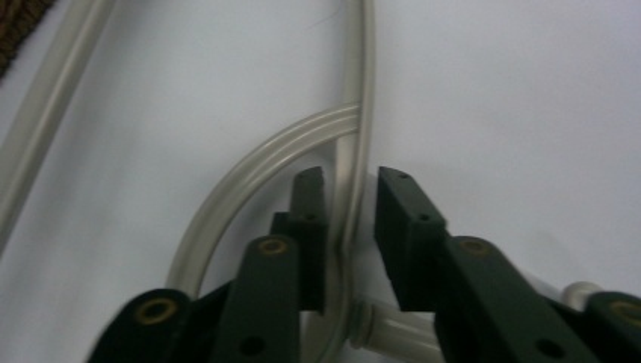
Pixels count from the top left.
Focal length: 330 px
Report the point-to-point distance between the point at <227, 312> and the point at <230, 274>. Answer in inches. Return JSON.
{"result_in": 1.9}
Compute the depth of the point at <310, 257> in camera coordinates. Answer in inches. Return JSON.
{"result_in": 2.8}
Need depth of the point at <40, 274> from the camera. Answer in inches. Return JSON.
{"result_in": 4.3}
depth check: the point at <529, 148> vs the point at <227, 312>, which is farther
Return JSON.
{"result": "point at <529, 148>"}
